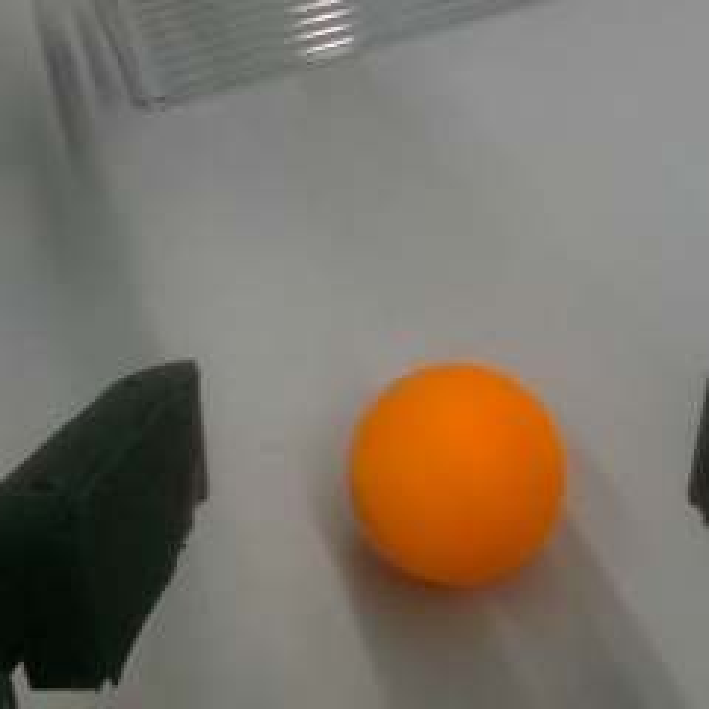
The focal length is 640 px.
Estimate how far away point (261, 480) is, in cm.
14.5
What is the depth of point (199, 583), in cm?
13.3
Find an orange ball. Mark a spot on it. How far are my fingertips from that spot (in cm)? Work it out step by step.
Where the fingertips would meet: at (439, 391), depth ≈ 11.2 cm
Orange ball: at (459, 474), depth ≈ 10.6 cm
Forward = object depth - fingertip depth = 10.6 - 11.2 = -0.6 cm
Right of the fingertips ≈ 0.3 cm
Down from the fingertips ≈ 1.3 cm
Distance = sqrt(forward^2 + right^2 + down^2) = sqrt((-0.6)^2 + 0.3^2 + 1.3^2) = 1.5 cm
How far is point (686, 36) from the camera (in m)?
0.24
